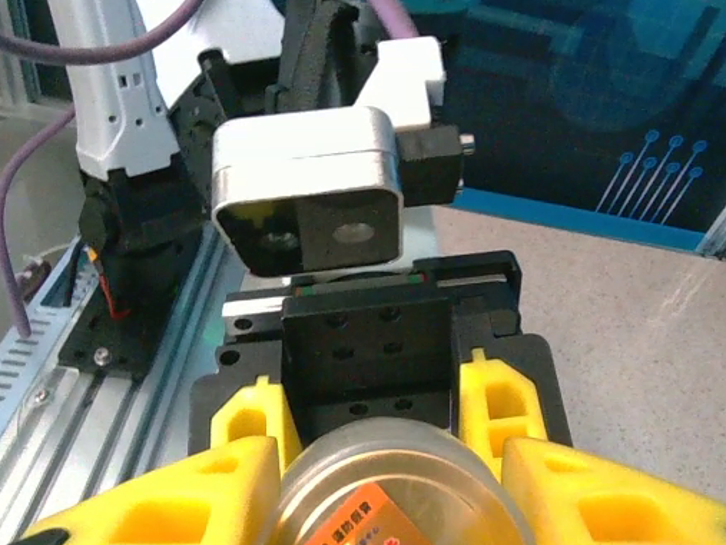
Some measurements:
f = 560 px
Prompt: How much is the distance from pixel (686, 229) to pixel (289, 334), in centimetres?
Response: Straight-line distance, pixel (686, 229) to pixel (289, 334): 86.8 cm.

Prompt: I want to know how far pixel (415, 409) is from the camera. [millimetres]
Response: From where the picture was taken, pixel (415, 409) is about 198 mm away.

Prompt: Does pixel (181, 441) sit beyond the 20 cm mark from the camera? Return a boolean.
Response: True

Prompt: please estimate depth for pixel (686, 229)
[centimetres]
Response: In this image, the depth of pixel (686, 229) is roughly 85.5 cm.

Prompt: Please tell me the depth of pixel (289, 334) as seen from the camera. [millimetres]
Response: The distance between the lens and pixel (289, 334) is 174 mm.

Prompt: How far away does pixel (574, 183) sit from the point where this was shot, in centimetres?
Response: Along the camera's viewing axis, pixel (574, 183) is 80.3 cm out.

